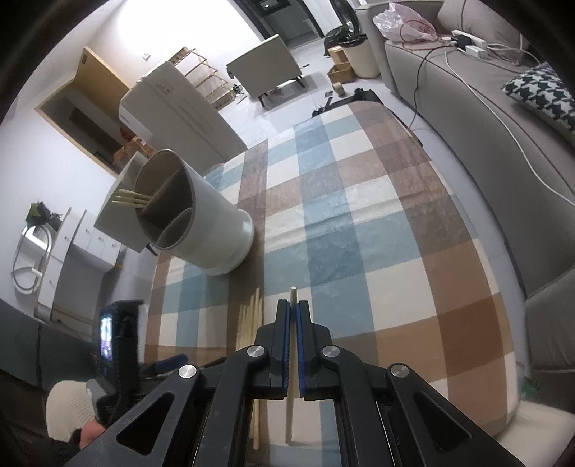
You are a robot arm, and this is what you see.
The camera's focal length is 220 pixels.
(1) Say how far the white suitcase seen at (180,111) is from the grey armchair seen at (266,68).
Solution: 87 centimetres.
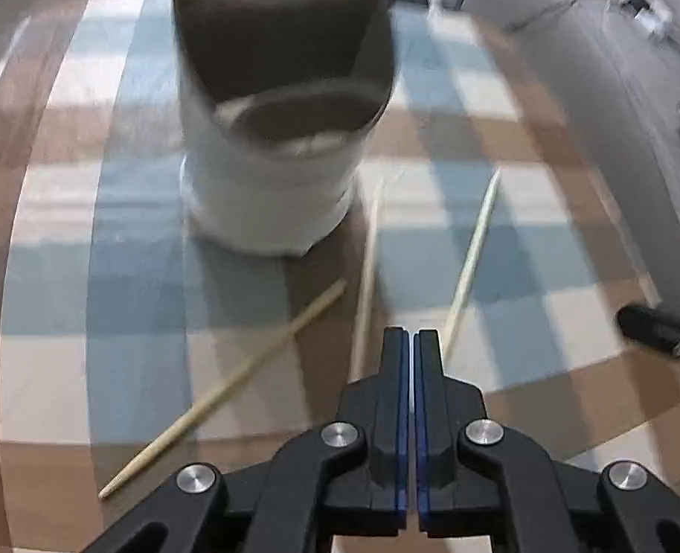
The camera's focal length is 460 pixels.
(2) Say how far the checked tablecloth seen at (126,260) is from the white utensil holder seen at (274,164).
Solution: 13 centimetres.
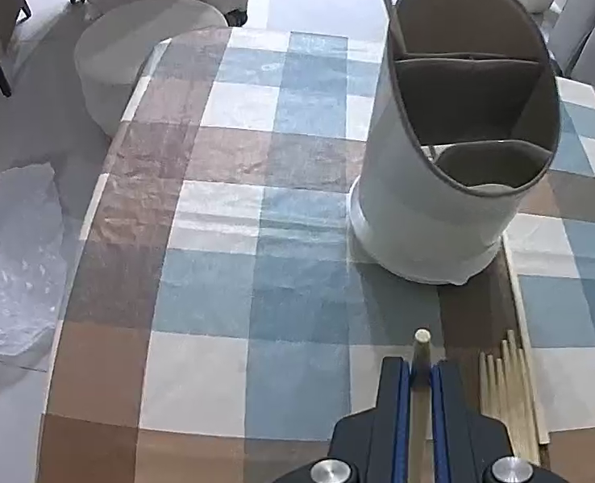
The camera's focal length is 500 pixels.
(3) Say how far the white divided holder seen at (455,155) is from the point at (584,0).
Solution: 110 centimetres.
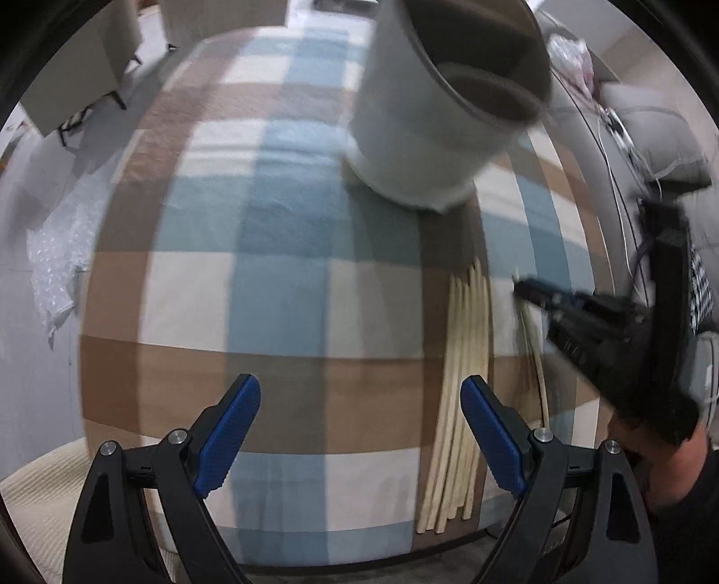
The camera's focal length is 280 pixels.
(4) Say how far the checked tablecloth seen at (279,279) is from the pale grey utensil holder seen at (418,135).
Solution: 12 centimetres.
